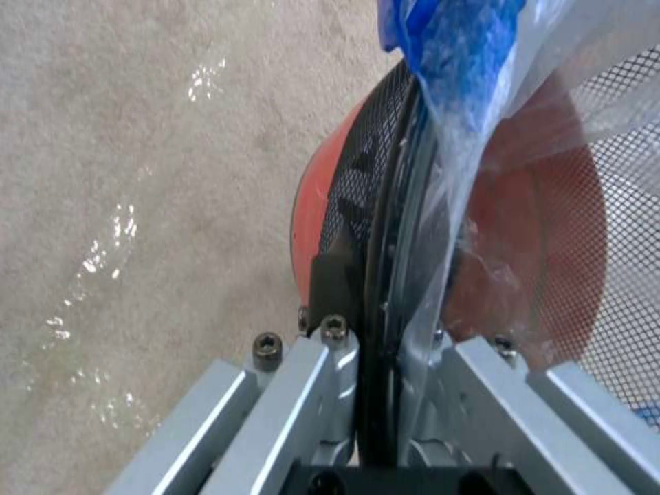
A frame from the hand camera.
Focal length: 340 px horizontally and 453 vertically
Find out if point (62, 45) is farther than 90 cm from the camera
No.
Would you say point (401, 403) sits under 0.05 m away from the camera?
No.
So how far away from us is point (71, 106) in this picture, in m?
About 0.426 m.
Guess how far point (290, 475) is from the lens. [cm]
About 6.8 cm.
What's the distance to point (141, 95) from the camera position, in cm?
About 43.9 cm.
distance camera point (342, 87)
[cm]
About 49.0 cm.
